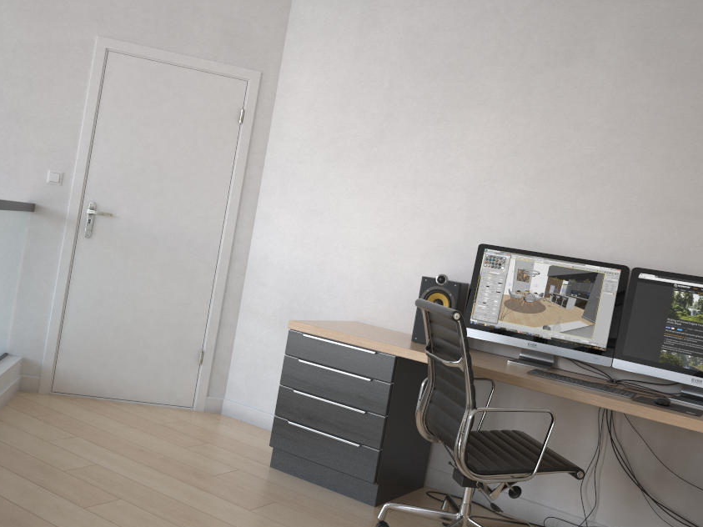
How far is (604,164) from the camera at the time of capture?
11.5ft

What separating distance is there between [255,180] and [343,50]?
3.13 feet

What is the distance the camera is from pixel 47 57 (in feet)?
14.2

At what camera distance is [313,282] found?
4.35 m

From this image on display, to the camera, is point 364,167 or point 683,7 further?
point 364,167

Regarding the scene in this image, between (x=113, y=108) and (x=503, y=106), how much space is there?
228cm

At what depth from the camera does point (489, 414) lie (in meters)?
3.71

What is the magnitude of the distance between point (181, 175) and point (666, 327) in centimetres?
286

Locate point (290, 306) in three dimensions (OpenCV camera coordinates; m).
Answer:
(-0.36, 0.26, 4.42)

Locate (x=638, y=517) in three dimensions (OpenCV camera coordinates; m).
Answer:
(1.29, 1.14, 3.30)

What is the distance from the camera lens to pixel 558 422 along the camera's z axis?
11.6 feet

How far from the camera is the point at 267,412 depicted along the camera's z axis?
14.6 feet

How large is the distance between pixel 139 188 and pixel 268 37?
122 centimetres

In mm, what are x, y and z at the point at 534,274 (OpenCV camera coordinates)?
(866, 53, 3494)

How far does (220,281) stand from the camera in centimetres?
458

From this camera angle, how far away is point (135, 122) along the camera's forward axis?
4.44 meters

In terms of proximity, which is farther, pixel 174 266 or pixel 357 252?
pixel 174 266

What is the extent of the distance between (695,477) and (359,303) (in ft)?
6.18

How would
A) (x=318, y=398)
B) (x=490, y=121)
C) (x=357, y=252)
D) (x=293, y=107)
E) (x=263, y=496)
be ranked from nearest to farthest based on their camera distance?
1. (x=263, y=496)
2. (x=318, y=398)
3. (x=490, y=121)
4. (x=357, y=252)
5. (x=293, y=107)

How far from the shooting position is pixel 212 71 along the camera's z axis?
451cm

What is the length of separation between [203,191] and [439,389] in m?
2.18

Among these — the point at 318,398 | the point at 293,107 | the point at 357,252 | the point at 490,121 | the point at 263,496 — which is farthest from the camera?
the point at 293,107

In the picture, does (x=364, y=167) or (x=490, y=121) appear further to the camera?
(x=364, y=167)
